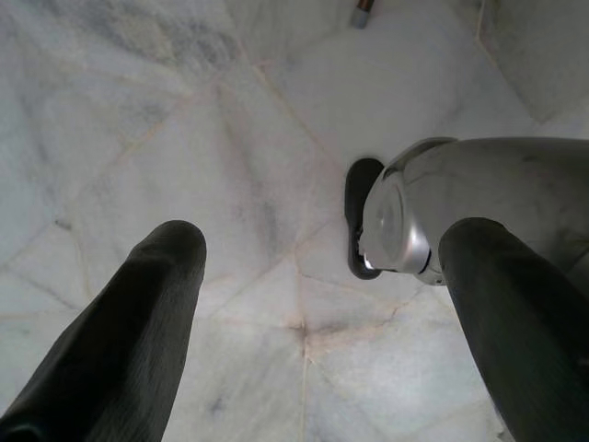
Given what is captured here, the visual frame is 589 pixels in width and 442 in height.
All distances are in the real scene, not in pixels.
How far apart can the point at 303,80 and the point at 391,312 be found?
399 millimetres

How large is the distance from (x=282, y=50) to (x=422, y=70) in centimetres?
21.8

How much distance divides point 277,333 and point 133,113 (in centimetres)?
43.3

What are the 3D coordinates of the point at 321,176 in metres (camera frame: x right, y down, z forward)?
(0.037, -0.068, 0.596)

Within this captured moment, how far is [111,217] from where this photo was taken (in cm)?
62.6

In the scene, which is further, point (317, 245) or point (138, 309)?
point (317, 245)

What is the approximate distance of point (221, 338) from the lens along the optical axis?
64.7 centimetres

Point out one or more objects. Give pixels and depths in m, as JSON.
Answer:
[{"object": "marble floor", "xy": [185, 119], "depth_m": 0.599}]

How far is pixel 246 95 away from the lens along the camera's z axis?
0.59 m

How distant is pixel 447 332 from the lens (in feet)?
2.03

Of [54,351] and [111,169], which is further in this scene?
[111,169]

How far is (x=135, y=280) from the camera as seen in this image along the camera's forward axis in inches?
2.79

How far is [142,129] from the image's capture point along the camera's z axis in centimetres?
60.5

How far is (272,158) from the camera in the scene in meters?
0.60

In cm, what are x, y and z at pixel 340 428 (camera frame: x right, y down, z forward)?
(7.4, 36.8, 65.4)

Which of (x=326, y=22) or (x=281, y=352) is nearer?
(x=326, y=22)

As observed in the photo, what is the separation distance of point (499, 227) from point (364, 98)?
52.2cm

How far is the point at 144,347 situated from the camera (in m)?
0.06
